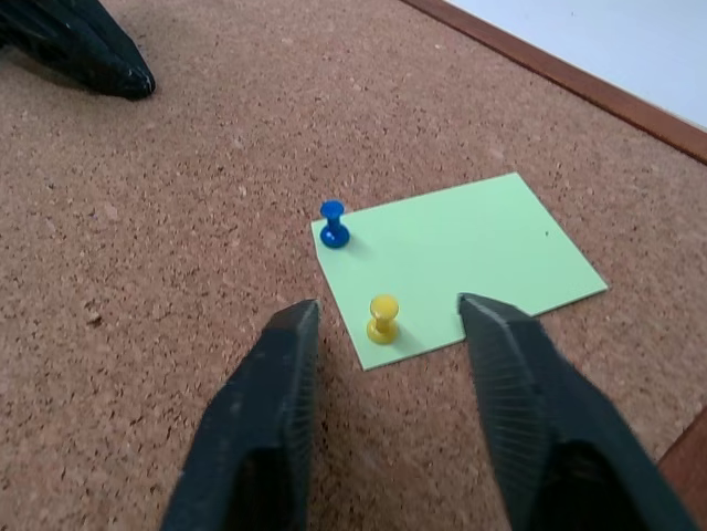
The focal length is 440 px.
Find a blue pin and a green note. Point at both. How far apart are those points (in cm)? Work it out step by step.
Blue pin: at (333, 225), depth ~ 12.5 cm
Green note: at (457, 262), depth ~ 12.9 cm
Difference across the image ~ 3.9 cm
Depth difference = 12.9 - 12.5 = 0.4 cm
Straight-line distance = sqrt(difference across the image**2 + depth difference**2) = sqrt(3.9**2 + 0.4**2) = 3.9 cm
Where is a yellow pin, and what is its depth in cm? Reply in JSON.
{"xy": [382, 316], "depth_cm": 10.3}
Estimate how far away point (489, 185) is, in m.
0.152
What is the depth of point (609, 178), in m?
0.158
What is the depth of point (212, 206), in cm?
14.0
